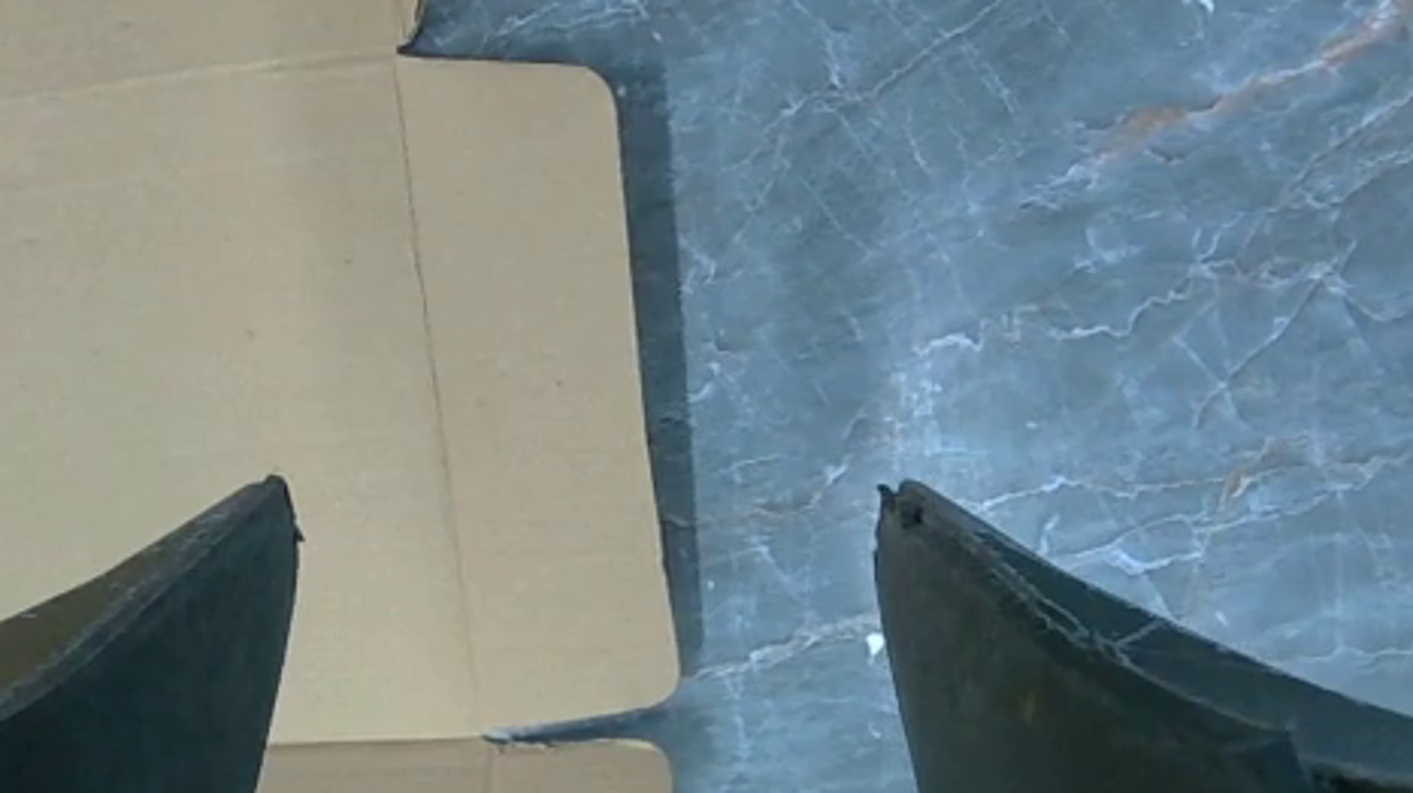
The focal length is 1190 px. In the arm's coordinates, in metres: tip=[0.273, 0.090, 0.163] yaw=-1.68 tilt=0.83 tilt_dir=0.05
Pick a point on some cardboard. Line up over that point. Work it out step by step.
Cardboard: at (62, 216)
Spot straight below the gripper: (688, 402)
Offset right in the picture ≈ -0.170 m
Offset up in the picture ≈ 0.048 m
Picture right, in the arm's axes = (cos(yaw), sin(yaw)) = (cos(-1.68), sin(-1.68)) = (-0.109, -0.994)
Picture up, in the arm's axes = (-sin(yaw), cos(yaw)) = (0.994, -0.109)
Move = offset right * picture right + offset up * picture up = -0.170 * (-0.109, -0.994) + 0.048 * (0.994, -0.109) = (0.066, 0.164) m
Goal = tip + move = (0.273, 0.090) + (0.066, 0.164) = (0.339, 0.254) m
Length of the move = sqrt(0.066^2 + 0.164^2) = 0.177 m
Lined up before moving (within 0.02 m)? 0.177 >= 0.02, so no
